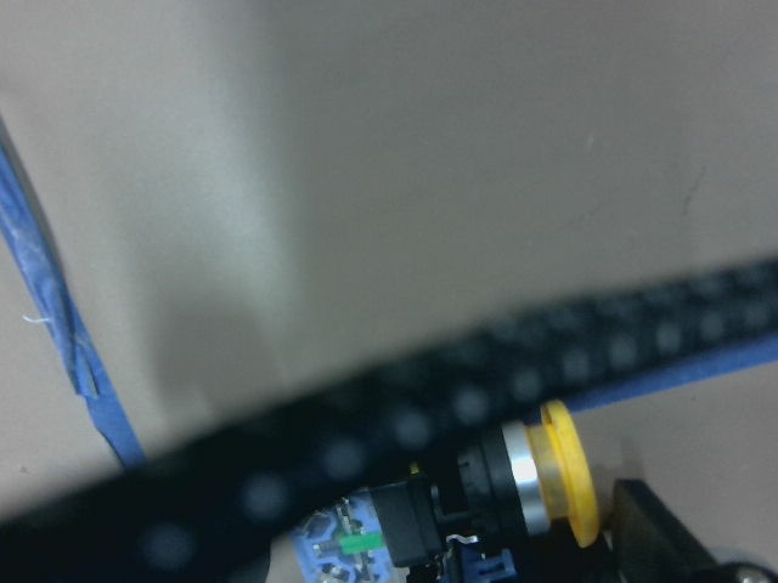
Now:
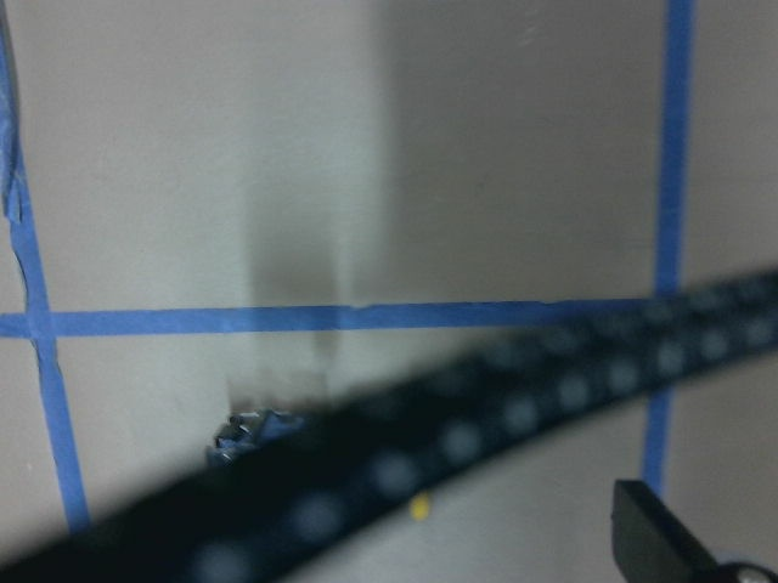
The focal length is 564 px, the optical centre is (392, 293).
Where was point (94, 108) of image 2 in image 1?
[153, 235]
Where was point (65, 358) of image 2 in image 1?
hidden
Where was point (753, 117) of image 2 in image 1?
out of view
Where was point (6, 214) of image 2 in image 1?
[79, 391]
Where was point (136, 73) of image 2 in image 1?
[196, 176]
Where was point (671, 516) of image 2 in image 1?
on the gripper
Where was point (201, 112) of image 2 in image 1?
[290, 204]
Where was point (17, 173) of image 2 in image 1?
[78, 337]
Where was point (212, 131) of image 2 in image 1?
[310, 225]
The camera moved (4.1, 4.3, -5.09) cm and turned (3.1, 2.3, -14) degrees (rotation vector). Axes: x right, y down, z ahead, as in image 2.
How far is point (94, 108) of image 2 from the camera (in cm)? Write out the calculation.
In image 1: (153, 235)
Lens distortion: small
Corrected for the turn = (153, 235) rotated by (-3.1, -2.3, 14) degrees = (146, 205)
Disparity in y = 205 - 108 = 97 px
Pixels from centre = 205 - 293 = -88 px
Depth = (focal length * move down - pixels from centre * move ahead) / disparity = (564 * 4.3 - (-88) * (-5.09)) / 97 = (2425.2 - 447.92) / 97 = 1977.28 / 97 = 20.4 cm
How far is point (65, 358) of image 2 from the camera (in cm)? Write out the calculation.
In image 1: hidden, so can't triangulate
Depth by eye ~ 22.4 cm
